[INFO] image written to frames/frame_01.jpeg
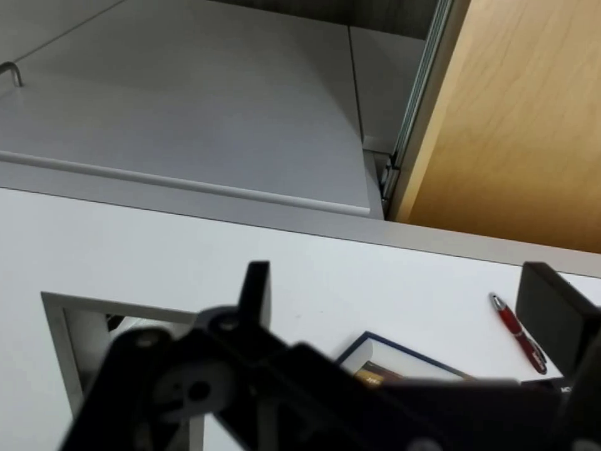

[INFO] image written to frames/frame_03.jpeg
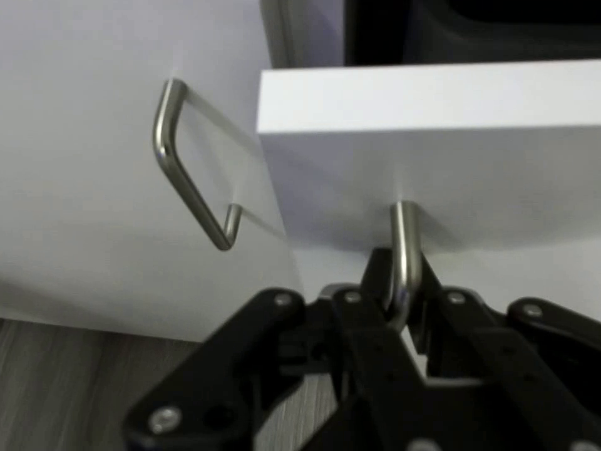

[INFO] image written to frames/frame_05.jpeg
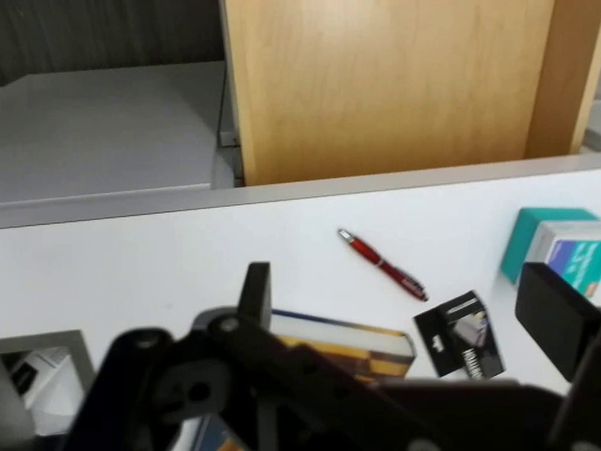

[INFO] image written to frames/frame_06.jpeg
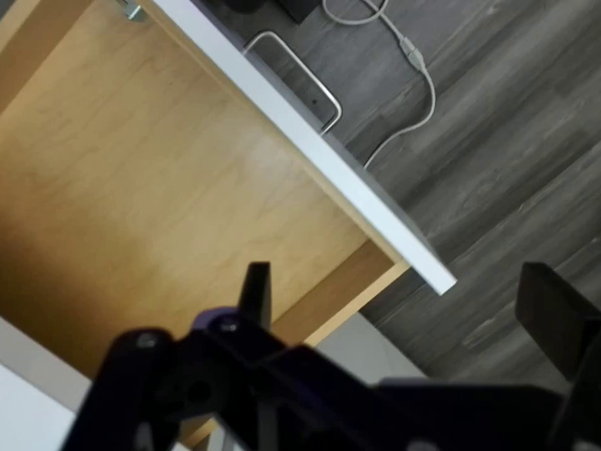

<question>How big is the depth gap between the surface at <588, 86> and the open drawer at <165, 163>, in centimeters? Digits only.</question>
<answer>72.3</answer>
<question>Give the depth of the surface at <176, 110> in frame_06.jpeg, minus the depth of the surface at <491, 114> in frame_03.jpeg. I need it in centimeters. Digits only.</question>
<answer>35.2</answer>
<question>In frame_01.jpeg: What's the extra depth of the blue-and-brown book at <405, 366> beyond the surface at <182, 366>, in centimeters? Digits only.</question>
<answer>36.4</answer>
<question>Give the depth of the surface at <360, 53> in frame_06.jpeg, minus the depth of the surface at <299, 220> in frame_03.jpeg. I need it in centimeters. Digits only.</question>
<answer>100.0</answer>
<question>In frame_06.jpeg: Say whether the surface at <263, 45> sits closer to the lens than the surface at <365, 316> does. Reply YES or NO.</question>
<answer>YES.</answer>
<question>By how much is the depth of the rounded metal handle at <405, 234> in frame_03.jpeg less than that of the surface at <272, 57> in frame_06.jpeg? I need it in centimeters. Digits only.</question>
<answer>101.1</answer>
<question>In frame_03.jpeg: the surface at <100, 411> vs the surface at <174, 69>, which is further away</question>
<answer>surface at <100, 411></answer>
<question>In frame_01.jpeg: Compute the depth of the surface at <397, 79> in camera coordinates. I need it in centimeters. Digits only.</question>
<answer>78.2</answer>
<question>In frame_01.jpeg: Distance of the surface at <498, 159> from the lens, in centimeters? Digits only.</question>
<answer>52.7</answer>
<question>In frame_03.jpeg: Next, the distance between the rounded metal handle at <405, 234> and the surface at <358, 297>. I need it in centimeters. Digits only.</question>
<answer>2.5</answer>
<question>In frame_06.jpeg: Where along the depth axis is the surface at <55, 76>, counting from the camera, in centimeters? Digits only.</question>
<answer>44.9</answer>
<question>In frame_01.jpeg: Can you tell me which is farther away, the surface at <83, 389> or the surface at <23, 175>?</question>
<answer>surface at <83, 389></answer>
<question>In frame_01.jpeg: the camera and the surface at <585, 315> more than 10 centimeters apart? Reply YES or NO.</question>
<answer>YES.</answer>
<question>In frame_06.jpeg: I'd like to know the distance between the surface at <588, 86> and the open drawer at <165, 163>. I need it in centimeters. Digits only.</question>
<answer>119.3</answer>
